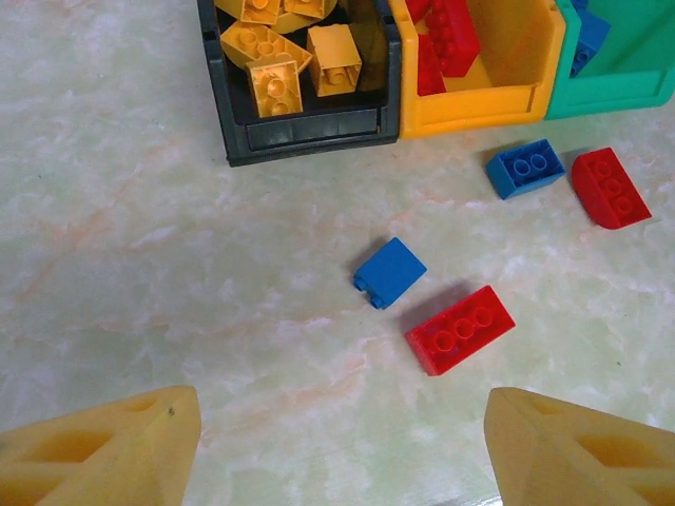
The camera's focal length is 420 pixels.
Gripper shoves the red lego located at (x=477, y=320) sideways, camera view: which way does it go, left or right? right
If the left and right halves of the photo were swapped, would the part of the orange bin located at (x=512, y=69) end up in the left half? yes
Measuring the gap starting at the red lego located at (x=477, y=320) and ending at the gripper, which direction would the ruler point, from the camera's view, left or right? left
